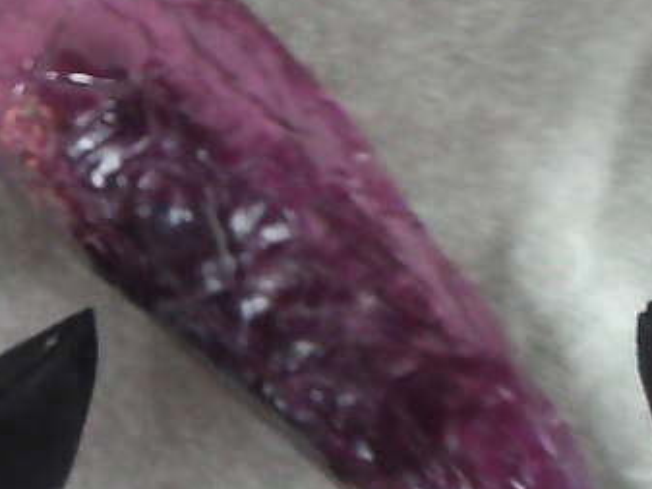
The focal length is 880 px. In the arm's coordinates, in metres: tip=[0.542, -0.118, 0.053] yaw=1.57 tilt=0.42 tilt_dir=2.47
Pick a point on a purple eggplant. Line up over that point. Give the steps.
Purple eggplant: at (117, 84)
Where the gripper would land: (370, 335)
Error right in the image: about -0.036 m
Error up in the image: about 0.038 m
Image right, in the arm's axes = (cos(yaw), sin(yaw)) = (cos(1.57), sin(1.57)) = (0.001, 1.000)
Image up, in the arm's axes = (-sin(yaw), cos(yaw)) = (-1.000, 0.001)
Move = error right * image right + error up * image up = -0.036 * (0.001, 1.000) + 0.038 * (-1.000, 0.001) = (-0.038, -0.036) m
New position = tip + move = (0.542, -0.118) + (-0.038, -0.036) = (0.504, -0.154) m
Length of the move = sqrt((-0.038)^2 + (-0.036)^2) = 0.052 m
Lined up before the move (within 0.02 m)? 0.052 >= 0.02, so no
